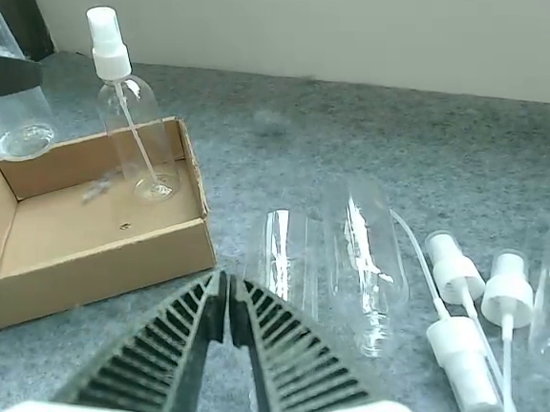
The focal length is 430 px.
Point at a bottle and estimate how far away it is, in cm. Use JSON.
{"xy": [128, 109], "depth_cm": 30.0}
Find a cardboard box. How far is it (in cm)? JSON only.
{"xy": [41, 252], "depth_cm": 31.5}
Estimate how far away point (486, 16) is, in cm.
36.7
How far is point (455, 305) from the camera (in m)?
0.23
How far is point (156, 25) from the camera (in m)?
0.56
